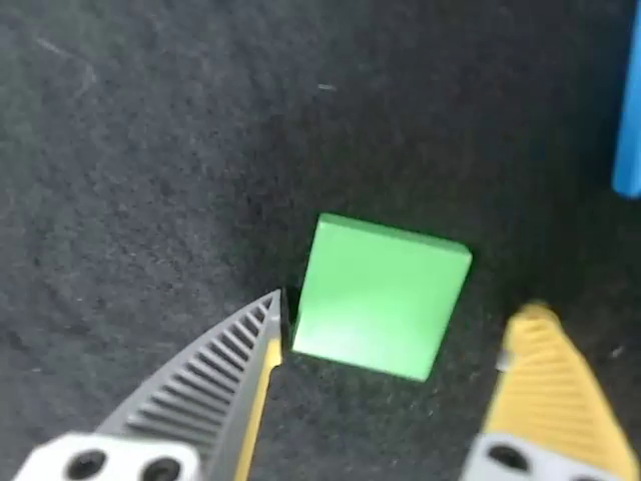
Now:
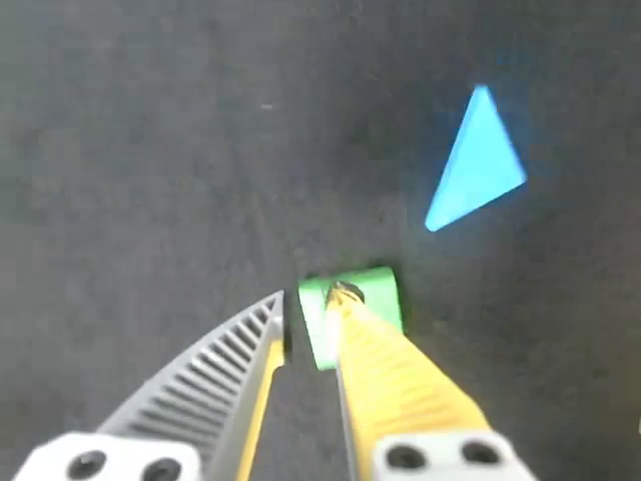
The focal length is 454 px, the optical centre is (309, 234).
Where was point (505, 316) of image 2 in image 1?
out of view
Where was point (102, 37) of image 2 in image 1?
[76, 78]
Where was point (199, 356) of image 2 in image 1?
on the gripper
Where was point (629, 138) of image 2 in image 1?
out of view
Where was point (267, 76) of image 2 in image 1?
[303, 49]
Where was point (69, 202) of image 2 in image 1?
[106, 305]
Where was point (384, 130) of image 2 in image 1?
[503, 63]
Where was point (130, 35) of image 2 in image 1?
[109, 62]
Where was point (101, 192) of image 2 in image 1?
[139, 281]
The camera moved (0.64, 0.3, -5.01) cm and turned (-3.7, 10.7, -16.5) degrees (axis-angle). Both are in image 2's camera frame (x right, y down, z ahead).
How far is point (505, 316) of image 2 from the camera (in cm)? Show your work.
Same point in image 1: out of view, so can't triangulate
Depth by eye ≈ 17.3 cm
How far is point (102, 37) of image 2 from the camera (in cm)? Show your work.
Same point in image 1: (76, 78)
Lens distortion: small
Without the rotation = (76, 78) rotated by (3.7, -10.7, 16.5) degrees = (18, -59)
Disparity in y = -59 - 37 = -96 px
Pixels from centre = -59 - 234 = -293 px
Depth = (focal length · move down - pixels from centre · move ahead) / disparity = (454 · 0.3 - (-293) · (-5.01)) / (-96) = (136.2 - 1467.93) / (-96) = -1331.73 / (-96) = 13.9 cm
